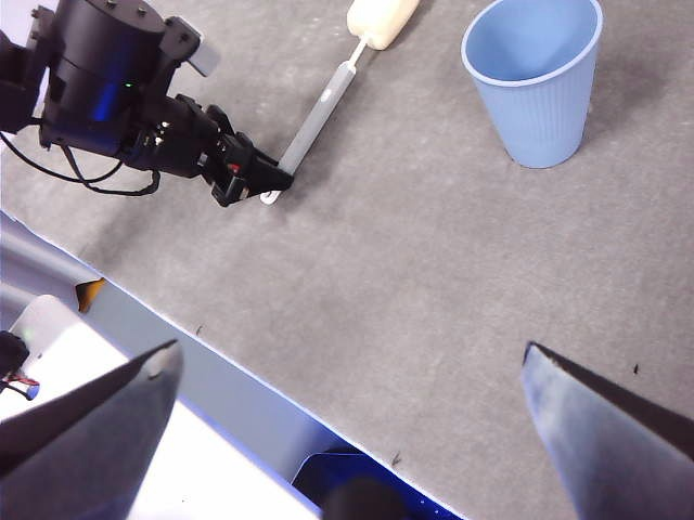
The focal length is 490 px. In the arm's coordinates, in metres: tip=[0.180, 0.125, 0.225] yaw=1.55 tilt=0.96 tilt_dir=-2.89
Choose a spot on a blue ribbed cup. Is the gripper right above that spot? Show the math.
Blue ribbed cup: at (528, 49)
Spot straight below the gripper: (476, 467)
Gap right in the picture ≈ 0.082 m
Gap up in the picture ≈ 0.261 m
Picture right, in the arm's axes = (cos(yaw), sin(yaw)) = (cos(1.55), sin(1.55)) = (0.021, 1.000)
Picture up, in the arm's axes = (-sin(yaw), cos(yaw)) = (-1.000, 0.021)
Move = gap right × picture right + gap up × picture up = 0.082 × (0.021, 1.000) + 0.261 × (-1.000, 0.021) = (-0.259, 0.087) m
Target = tip + move = (0.180, 0.125) + (-0.259, 0.087) = (-0.079, 0.212) m
Length of the move = √((-0.259)² + 0.087²) = 0.273 m
Lined up (within 0.02 m)? 0.273 ≥ 0.02, so no
